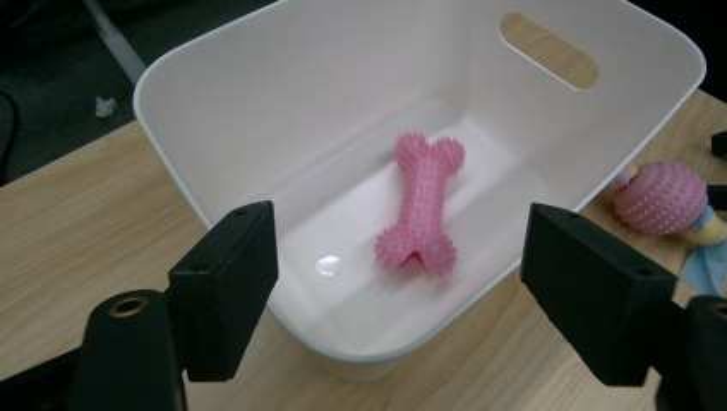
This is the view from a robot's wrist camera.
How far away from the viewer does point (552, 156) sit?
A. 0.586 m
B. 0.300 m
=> B. 0.300 m
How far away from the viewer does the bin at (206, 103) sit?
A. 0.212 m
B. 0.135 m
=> A. 0.212 m
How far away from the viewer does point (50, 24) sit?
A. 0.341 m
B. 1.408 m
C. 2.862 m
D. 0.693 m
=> B. 1.408 m
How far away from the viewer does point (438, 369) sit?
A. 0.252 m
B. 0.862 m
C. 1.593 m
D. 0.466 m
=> A. 0.252 m
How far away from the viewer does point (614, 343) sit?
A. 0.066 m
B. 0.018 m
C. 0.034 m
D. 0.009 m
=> A. 0.066 m
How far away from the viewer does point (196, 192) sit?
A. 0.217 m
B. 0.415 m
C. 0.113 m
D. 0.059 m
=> A. 0.217 m
